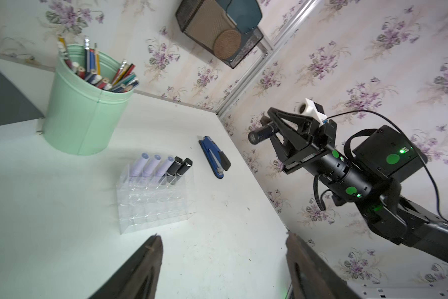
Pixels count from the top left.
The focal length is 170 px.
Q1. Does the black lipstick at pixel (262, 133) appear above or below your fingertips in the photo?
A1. above

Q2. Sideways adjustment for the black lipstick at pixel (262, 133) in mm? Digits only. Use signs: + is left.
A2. -61

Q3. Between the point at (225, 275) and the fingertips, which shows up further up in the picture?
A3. the fingertips

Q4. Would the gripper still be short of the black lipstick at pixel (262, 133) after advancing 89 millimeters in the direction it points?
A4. yes

